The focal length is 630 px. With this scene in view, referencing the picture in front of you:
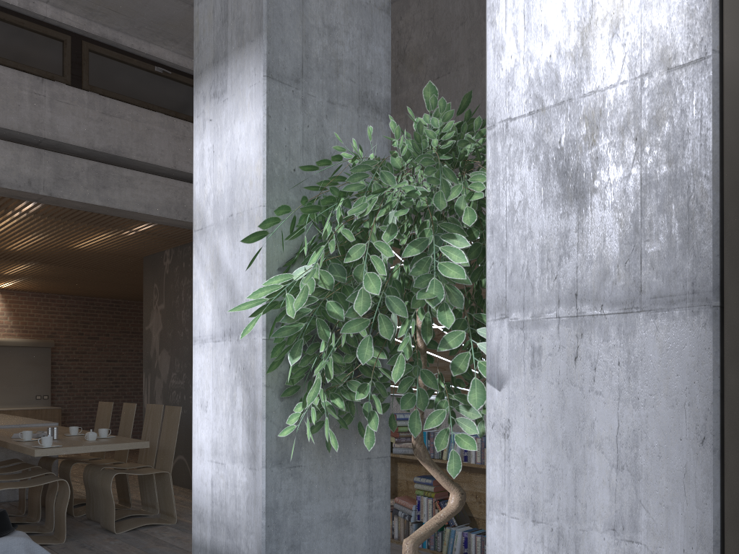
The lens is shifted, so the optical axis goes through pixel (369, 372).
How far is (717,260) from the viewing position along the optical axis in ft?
2.99

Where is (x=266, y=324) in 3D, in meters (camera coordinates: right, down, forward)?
(-0.28, -0.13, 1.74)

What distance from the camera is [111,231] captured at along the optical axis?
7.68 metres

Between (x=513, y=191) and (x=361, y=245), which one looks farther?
(x=361, y=245)

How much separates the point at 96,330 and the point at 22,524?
8.62 meters

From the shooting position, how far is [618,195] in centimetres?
101

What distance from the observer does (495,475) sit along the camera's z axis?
118 centimetres

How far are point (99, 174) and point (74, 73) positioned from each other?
102cm

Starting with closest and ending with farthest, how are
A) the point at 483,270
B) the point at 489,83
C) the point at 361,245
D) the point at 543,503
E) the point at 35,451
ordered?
the point at 543,503 < the point at 489,83 < the point at 361,245 < the point at 483,270 < the point at 35,451

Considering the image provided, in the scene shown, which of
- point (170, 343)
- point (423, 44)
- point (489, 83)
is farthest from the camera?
point (170, 343)

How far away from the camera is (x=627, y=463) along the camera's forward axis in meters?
1.00

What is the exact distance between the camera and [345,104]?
6.37 ft

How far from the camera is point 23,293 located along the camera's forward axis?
43.3 feet

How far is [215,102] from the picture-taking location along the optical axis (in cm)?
193

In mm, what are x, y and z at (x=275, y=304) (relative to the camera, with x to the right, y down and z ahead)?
(-231, -167, 1550)

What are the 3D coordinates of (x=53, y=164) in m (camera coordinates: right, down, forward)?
(-3.09, -2.04, 6.20)

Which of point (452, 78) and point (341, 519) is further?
point (452, 78)

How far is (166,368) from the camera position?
8.87 m

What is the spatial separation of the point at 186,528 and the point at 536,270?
18.9 ft

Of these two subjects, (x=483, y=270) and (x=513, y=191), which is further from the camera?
(x=483, y=270)

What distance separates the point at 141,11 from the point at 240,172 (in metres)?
5.71

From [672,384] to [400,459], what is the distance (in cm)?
514

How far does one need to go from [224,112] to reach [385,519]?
4.45 ft
